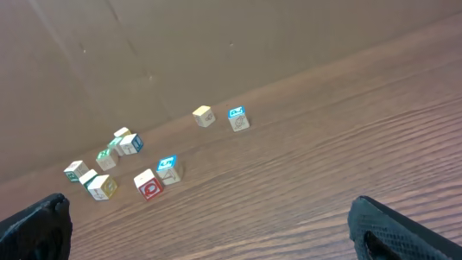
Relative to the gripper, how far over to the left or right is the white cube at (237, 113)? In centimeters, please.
Right by 3.4 centimeters.
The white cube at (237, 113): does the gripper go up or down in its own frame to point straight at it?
Down.
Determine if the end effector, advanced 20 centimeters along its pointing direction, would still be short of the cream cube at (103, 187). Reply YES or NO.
YES.
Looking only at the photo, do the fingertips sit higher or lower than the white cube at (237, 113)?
Lower.
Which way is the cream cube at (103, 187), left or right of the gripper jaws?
Left.
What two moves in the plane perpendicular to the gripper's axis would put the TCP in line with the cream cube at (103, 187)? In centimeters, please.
Left by 19.0 centimeters and down by 24.0 centimeters.
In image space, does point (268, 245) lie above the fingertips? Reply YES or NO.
NO.
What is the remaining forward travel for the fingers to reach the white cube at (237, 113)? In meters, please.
0.364 meters.
